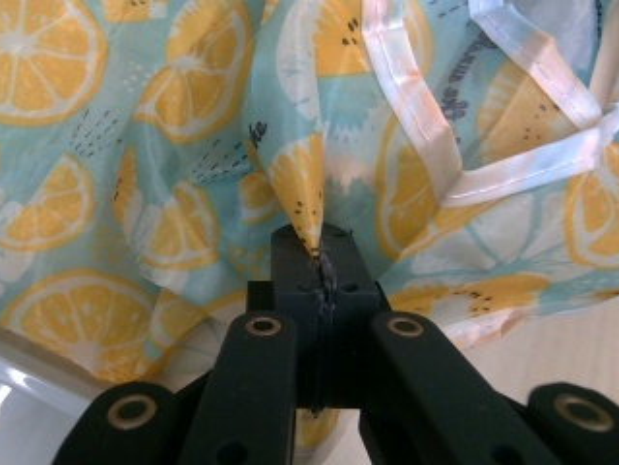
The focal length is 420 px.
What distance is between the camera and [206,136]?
0.122 meters

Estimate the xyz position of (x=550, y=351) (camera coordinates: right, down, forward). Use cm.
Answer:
(8.1, 4.1, 15.0)

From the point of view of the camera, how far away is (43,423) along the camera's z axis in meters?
0.121

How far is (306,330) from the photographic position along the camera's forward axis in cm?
8.2

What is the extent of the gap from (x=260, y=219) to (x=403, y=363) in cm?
6.5

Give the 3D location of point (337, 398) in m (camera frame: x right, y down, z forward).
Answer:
(0.005, 0.033, 0.085)

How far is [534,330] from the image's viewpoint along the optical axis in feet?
0.495

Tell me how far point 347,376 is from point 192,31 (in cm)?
10.9

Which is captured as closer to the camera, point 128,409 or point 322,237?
point 128,409

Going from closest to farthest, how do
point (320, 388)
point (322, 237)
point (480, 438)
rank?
point (480, 438) < point (320, 388) < point (322, 237)

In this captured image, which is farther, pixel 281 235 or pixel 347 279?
pixel 281 235

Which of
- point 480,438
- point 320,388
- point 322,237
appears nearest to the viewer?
point 480,438

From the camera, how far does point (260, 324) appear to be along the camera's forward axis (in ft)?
0.242

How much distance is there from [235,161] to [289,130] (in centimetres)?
3.0

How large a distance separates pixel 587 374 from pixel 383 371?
12.3cm

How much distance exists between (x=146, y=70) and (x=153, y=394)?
10.1cm

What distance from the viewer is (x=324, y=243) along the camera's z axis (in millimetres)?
102

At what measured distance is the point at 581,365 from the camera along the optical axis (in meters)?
0.155

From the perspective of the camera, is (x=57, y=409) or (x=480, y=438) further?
(x=57, y=409)

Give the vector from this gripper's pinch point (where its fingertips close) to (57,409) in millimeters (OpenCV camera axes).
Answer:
(-77, 47, 8)

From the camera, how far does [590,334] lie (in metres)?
0.158

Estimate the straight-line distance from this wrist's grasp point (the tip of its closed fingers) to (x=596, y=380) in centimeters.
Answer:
11.6

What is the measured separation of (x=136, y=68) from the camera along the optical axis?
0.123 m

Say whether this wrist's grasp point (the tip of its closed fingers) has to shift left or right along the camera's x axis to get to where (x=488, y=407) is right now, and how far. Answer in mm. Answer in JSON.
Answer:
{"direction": "right", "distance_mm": 24}

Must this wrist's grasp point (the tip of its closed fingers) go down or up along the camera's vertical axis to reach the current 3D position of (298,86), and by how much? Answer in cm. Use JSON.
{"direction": "up", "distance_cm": 4.1}

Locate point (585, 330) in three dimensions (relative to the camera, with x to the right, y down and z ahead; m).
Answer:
(0.098, 0.035, 0.158)
